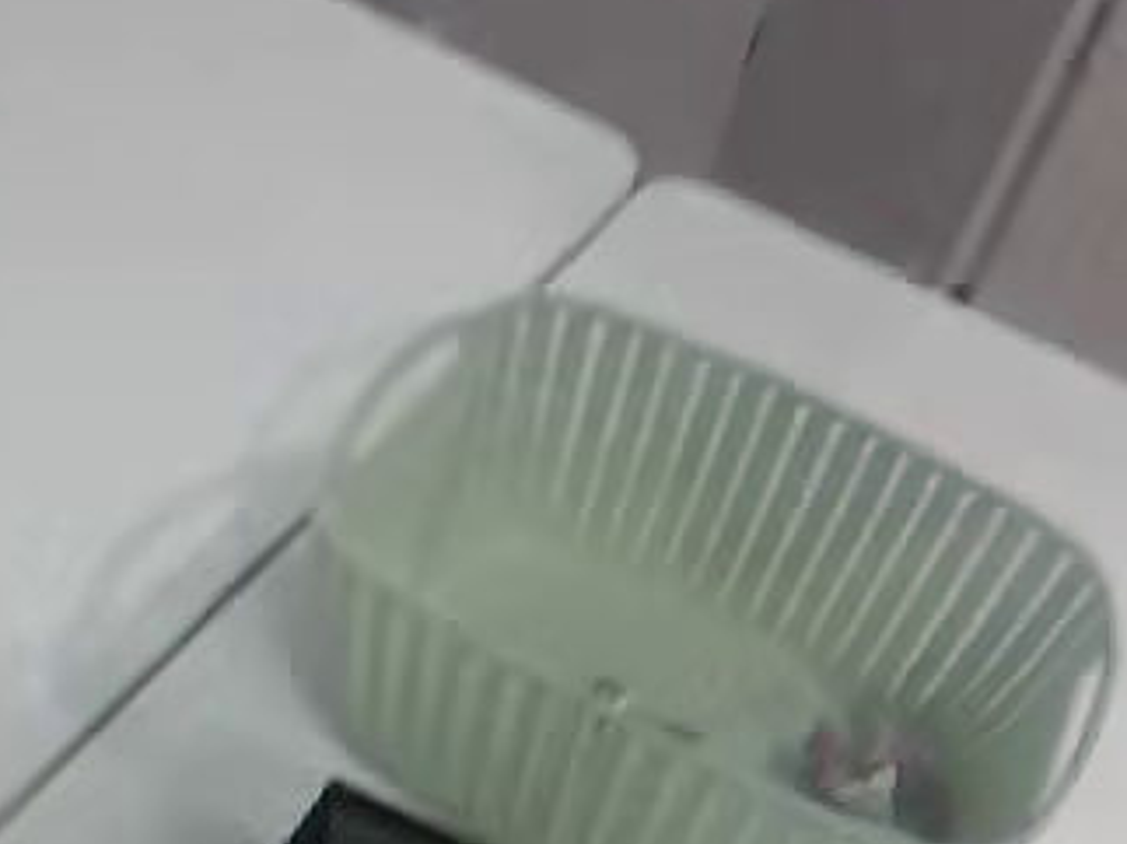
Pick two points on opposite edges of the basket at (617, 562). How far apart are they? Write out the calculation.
Real span: about 20.9 cm
Edge pixels: (335, 462), (1046, 818)
Span in pixels = sqrt((1046 - 335)^2 + (818 - 462)^2) = 795 px
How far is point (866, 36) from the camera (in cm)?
164.1
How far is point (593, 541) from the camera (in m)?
0.57
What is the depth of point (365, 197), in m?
0.69
